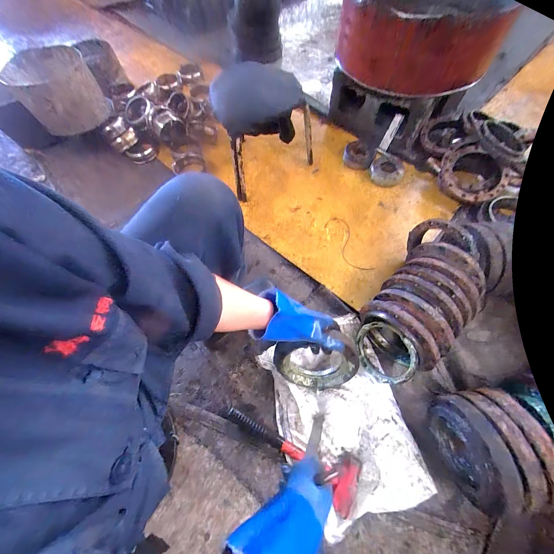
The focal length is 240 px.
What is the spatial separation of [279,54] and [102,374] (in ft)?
5.043

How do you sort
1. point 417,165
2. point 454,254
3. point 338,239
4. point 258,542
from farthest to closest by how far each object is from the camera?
point 417,165 > point 338,239 > point 454,254 > point 258,542

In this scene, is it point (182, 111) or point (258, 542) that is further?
point (182, 111)

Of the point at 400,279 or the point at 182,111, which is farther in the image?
the point at 182,111

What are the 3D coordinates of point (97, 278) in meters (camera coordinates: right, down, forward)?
(-0.150, 0.001, 0.202)

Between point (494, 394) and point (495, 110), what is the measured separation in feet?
4.163

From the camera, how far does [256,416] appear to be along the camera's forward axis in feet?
2.013

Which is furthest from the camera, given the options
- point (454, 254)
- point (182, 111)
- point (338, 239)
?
point (182, 111)

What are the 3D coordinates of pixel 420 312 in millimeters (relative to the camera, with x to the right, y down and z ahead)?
(321, 78, 539)

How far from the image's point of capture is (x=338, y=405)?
0.606 metres

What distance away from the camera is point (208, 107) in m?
1.084

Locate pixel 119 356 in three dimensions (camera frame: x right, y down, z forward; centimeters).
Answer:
(-14.7, 7.4, 22.6)

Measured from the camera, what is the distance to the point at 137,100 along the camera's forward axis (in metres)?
1.102

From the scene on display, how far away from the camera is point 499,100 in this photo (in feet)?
3.607

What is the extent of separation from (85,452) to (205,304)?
16.9 cm

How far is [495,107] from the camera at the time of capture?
1090mm

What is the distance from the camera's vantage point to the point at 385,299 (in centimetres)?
59.8

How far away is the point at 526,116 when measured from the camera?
110.7 centimetres

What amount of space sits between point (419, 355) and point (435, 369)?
0.558ft

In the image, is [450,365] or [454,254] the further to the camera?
[450,365]

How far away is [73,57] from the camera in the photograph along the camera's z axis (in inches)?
38.03

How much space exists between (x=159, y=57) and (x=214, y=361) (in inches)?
70.89

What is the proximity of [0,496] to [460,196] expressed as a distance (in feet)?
3.744
